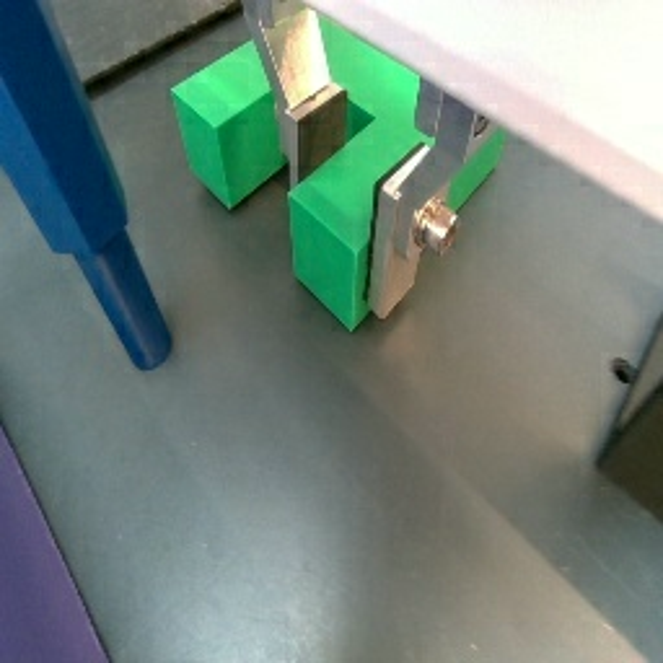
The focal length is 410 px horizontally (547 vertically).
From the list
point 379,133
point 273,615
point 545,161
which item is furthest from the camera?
point 545,161

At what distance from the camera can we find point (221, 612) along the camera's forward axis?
10.5cm

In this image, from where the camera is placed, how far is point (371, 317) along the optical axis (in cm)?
14.8

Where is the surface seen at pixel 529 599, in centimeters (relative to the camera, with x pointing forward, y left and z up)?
(10.4, -5.3, -5.1)

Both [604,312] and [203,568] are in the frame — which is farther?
[604,312]

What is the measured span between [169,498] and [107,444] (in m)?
0.03

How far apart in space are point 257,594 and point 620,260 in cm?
16.1

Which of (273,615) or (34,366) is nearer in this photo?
(273,615)

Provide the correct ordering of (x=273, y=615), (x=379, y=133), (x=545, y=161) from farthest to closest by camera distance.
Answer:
1. (x=545, y=161)
2. (x=379, y=133)
3. (x=273, y=615)

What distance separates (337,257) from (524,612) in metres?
0.10

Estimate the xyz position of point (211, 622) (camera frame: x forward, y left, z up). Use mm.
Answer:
(104, 29, -56)

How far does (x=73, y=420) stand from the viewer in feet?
0.44

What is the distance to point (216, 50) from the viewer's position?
0.825 feet

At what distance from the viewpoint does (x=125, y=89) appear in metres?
0.23

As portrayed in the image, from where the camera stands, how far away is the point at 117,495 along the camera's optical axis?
0.396 ft

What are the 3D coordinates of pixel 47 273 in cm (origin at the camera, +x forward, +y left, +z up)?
(16.6, 11.4, 1.9)

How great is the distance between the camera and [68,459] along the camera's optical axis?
12.7 cm

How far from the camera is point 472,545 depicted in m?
0.11

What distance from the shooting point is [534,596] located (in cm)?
10.4

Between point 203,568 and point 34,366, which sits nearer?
point 203,568

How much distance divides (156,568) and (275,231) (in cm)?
10.5

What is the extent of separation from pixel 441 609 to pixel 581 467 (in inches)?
2.14
